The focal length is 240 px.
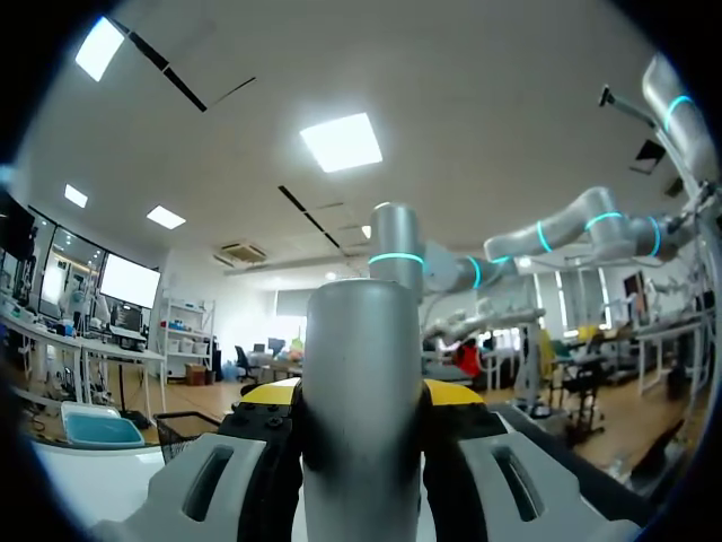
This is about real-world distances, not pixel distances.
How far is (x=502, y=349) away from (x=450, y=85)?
14.103 feet

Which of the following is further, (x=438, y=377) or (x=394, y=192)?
(x=394, y=192)

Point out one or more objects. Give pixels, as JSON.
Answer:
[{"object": "probe", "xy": [361, 340]}]

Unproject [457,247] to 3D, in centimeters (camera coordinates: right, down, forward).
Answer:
(160.5, -56.2, 400.4)

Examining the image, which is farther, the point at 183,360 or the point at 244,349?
the point at 244,349

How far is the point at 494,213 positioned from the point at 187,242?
5162mm

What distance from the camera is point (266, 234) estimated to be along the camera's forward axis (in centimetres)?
351.2

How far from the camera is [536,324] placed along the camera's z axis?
181.7 cm

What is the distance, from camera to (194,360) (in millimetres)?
3707

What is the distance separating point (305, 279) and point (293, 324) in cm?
124.6

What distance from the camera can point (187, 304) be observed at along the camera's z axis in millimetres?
3745

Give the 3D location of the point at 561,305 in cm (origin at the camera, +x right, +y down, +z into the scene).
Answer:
(470.2, 62.5, 435.3)

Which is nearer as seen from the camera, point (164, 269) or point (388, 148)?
point (388, 148)

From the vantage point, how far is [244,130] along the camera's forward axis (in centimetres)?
159.6

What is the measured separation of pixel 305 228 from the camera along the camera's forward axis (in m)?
3.41

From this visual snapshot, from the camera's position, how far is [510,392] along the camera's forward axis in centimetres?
321.0

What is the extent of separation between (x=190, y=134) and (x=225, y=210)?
1389 millimetres

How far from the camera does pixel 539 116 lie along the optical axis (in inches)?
50.68
